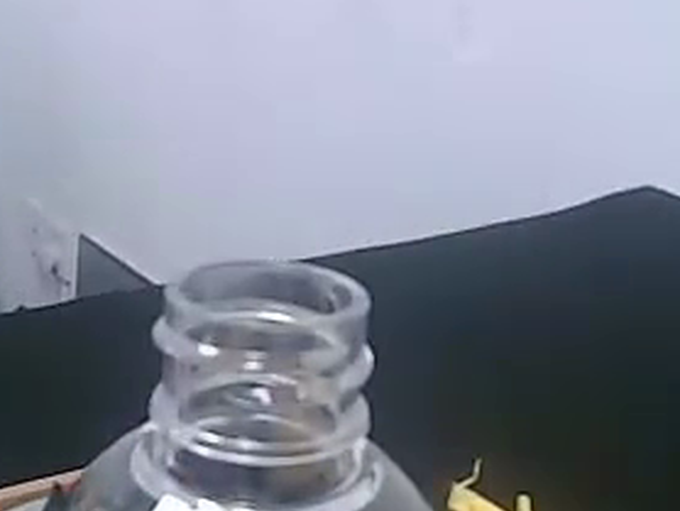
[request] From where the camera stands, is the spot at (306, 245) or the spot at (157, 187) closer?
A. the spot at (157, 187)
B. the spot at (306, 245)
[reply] B
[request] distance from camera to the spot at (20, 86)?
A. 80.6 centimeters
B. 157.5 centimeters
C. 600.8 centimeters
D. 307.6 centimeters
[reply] B
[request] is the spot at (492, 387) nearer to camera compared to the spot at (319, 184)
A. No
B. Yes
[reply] B
